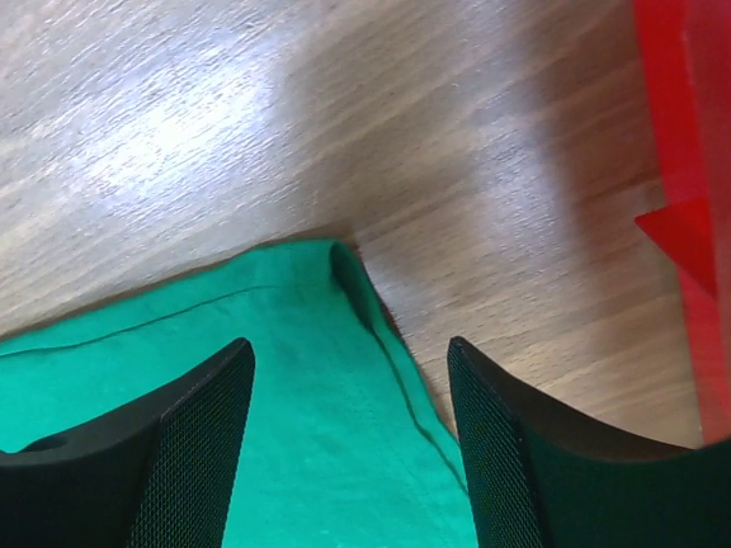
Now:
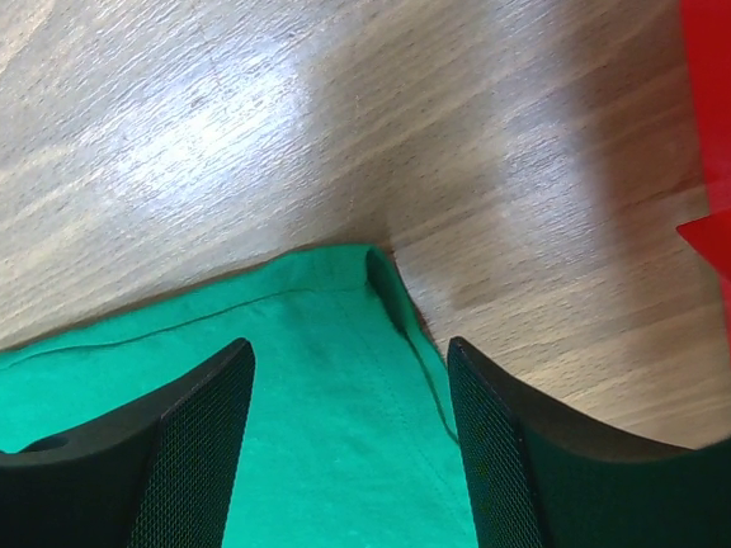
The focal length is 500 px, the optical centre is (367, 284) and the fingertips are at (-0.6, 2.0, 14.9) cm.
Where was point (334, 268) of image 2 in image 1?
[298, 264]
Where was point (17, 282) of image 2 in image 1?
out of view
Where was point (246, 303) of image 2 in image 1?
[210, 301]
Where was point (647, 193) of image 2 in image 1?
[607, 185]
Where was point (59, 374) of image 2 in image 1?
[15, 379]
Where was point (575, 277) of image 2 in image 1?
[539, 269]
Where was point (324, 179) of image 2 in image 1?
[286, 174]
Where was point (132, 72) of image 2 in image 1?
[85, 63]
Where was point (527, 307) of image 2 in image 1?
[492, 300]
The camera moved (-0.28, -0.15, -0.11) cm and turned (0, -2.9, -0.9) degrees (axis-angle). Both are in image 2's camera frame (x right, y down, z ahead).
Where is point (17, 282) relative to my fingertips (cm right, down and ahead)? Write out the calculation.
Same point in image 1: out of view, so can't triangulate
Depth by eye ≈ 17.6 cm
Right of the camera ≈ -12.5 cm
Down from the camera ≈ -0.1 cm
From the fingertips = (right, down, depth) - fingertips = (-12.5, -0.1, 17.6) - (-0.6, 2.0, 14.9) = (-11.9, -2.1, 2.7) cm
Would closing now pinch that exact spot? no
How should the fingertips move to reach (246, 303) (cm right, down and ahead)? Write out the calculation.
Same point in image 1: (210, 301)
Lens distortion: small
With the camera's turn undone = (210, 301) rotated by (0, 2.9, 0.9) degrees = (237, 299)
Parallax in x = 237 - 246 = -9 px, too small to triangulate
Depth by eye ≈ 16.9 cm
Right of the camera = (x - centre x) * depth / focal length = (246 - 367) * 16.9 / 500 = -4.1 cm
Down from the camera = (y - centre y) * depth / focal length = (303 - 284) * 16.9 / 500 = 0.6 cm
From the fingertips = (right, down, depth) - fingertips = (-4.1, 0.6, 16.9) - (-0.6, 2.0, 14.9) = (-3.5, -1.4, 2.0) cm
Would closing now pinch that exact spot? no
